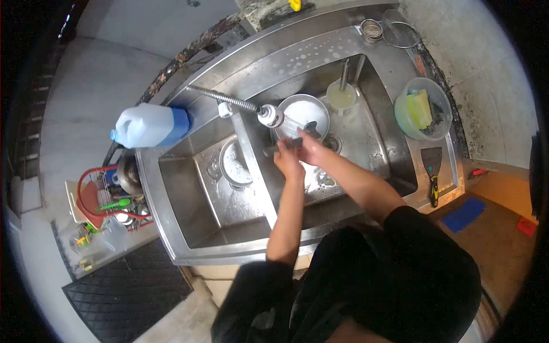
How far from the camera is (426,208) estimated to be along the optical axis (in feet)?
1.353

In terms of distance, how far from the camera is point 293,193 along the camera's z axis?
432 millimetres

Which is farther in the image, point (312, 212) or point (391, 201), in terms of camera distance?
point (312, 212)

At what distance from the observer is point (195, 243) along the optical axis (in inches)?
37.20

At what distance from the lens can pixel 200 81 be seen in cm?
53.5

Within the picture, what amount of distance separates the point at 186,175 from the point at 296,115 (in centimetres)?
74.0

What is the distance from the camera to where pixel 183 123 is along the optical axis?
656 mm

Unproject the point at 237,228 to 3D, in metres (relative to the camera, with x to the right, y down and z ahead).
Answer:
(-0.230, 0.318, 1.028)

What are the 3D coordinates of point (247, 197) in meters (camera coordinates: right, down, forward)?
(-0.154, 0.119, 0.979)

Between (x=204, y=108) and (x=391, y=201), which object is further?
(x=204, y=108)

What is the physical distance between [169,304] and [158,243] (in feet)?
2.600

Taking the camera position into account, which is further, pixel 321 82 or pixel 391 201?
pixel 321 82

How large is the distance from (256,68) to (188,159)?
73.1 centimetres

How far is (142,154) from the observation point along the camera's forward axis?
0.816 metres

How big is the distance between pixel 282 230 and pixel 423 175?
1.605ft

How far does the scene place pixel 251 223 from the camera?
1.020 meters

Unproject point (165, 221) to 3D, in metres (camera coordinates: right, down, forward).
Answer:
(-0.613, 0.255, 0.822)

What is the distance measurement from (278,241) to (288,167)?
0.612ft

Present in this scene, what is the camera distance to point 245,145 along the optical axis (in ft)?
1.995

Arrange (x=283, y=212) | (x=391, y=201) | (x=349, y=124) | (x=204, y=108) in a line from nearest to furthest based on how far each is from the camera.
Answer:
(x=391, y=201) < (x=283, y=212) < (x=204, y=108) < (x=349, y=124)

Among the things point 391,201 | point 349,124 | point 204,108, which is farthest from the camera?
point 349,124

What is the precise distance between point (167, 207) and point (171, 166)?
0.840ft

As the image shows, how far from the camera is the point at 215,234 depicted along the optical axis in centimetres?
102.2
